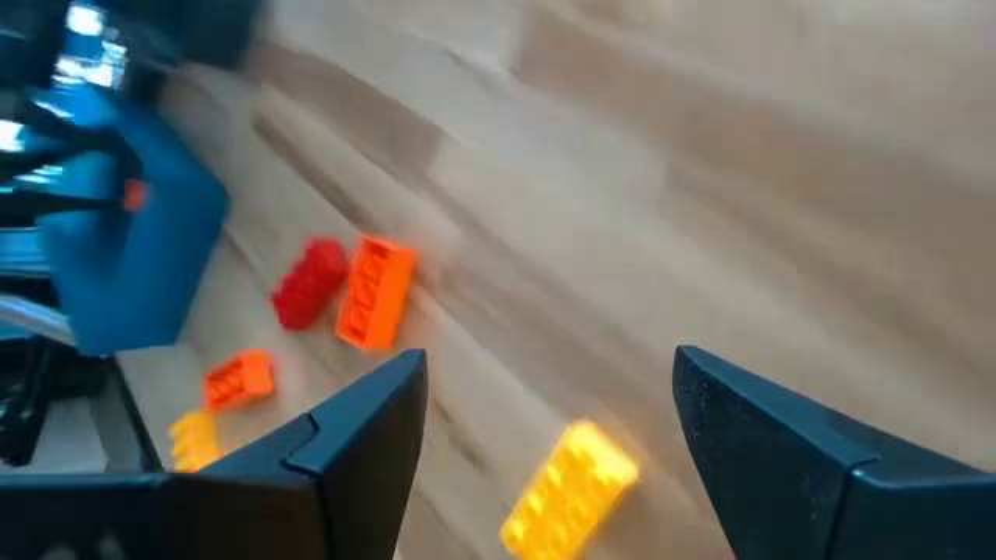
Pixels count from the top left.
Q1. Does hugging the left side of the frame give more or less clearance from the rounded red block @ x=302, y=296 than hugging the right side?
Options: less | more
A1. less

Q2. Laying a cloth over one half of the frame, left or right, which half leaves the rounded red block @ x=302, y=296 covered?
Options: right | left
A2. left

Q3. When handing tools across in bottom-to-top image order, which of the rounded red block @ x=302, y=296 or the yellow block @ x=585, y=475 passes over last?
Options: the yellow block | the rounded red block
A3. the rounded red block

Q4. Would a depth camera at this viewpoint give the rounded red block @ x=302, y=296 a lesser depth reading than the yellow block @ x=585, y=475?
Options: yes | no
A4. no

